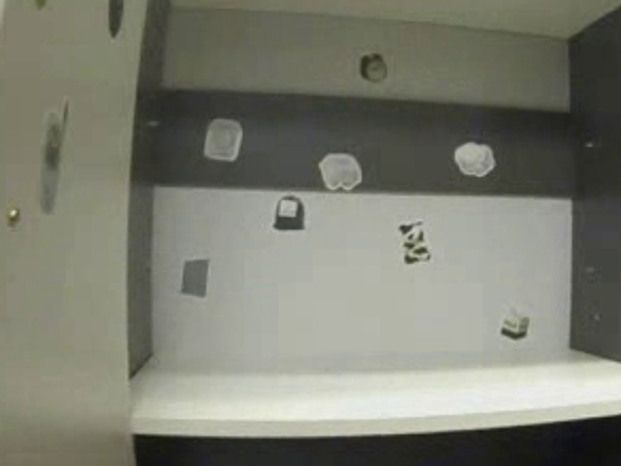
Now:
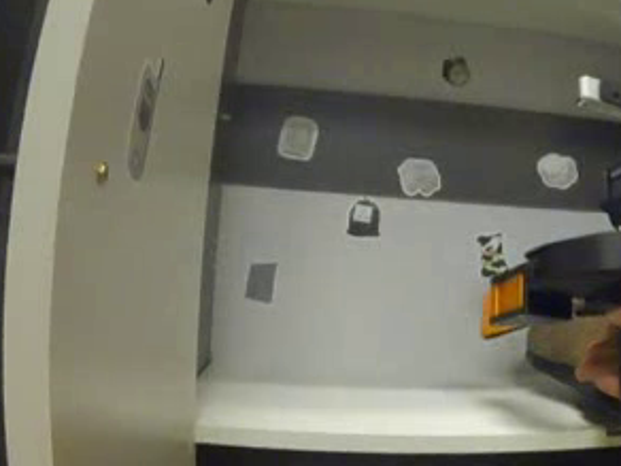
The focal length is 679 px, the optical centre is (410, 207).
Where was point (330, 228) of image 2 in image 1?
[258, 224]
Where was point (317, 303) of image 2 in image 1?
[249, 295]
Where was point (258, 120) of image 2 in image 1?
[184, 124]
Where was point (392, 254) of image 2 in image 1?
[318, 245]
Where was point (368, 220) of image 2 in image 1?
[294, 214]
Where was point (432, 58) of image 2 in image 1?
[350, 56]
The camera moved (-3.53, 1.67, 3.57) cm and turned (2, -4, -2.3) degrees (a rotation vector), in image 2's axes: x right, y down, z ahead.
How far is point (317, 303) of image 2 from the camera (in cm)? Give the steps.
Match in image 1: (249, 295)
Lens distortion: too large to triangulate
Depth ≈ 68.5 cm
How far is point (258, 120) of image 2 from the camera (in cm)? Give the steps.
Match in image 1: (184, 124)
Lens distortion: too large to triangulate
Depth ≈ 67.5 cm
